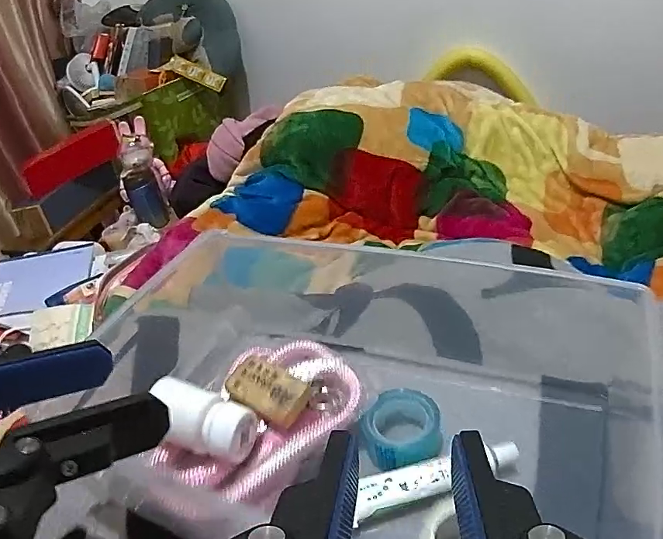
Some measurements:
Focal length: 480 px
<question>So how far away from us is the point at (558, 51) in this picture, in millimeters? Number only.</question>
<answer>1312</answer>
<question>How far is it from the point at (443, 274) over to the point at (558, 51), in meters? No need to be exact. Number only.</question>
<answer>1.45</answer>
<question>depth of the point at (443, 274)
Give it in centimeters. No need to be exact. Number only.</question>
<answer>23</answer>
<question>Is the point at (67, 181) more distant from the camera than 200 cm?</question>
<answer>no</answer>
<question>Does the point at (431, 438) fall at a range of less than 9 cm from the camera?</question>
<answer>no</answer>
